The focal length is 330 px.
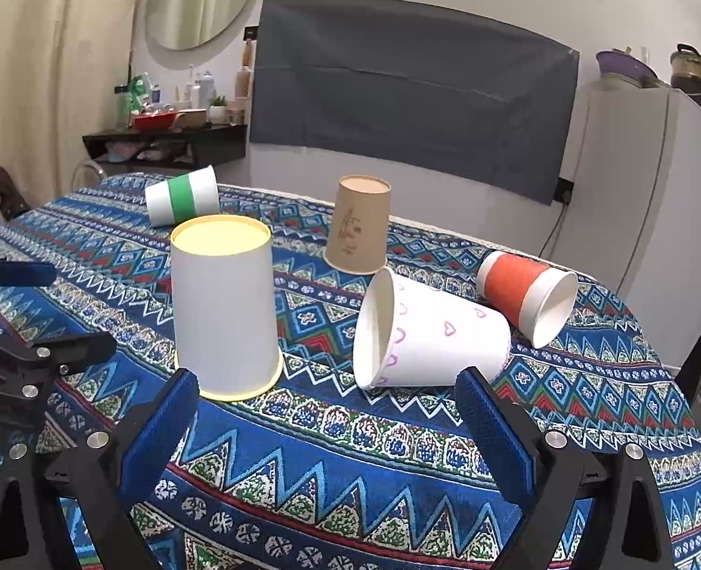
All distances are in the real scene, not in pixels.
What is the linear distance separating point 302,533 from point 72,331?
0.22 m

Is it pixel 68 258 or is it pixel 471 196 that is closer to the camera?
pixel 68 258

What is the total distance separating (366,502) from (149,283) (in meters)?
0.25

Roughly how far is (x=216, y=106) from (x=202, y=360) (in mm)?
1209

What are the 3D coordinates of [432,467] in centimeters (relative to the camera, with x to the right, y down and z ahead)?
(4.8, 10.1, 15.8)

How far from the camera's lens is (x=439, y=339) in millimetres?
175

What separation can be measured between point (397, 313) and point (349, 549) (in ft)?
0.40

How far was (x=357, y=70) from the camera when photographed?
3.078ft

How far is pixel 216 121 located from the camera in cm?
104.2

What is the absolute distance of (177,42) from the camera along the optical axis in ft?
3.14

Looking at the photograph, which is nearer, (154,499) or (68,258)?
(154,499)

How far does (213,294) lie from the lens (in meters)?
0.14

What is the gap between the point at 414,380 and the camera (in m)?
0.18

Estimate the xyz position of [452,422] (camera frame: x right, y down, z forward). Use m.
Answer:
(0.066, 0.087, 0.187)

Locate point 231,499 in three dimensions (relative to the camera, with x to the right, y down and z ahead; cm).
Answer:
(-5.4, 10.3, 12.3)

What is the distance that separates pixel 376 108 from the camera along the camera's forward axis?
0.99 metres

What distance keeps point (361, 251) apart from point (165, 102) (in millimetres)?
1313

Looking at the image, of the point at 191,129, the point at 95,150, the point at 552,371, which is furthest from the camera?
the point at 95,150

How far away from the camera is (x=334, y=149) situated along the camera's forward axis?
1086 mm

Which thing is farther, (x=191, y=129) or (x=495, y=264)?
(x=191, y=129)

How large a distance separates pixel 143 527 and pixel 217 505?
1.57 inches

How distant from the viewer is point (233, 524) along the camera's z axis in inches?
4.42

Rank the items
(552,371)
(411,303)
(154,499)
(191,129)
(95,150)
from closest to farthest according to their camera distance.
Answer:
(154,499)
(411,303)
(552,371)
(191,129)
(95,150)
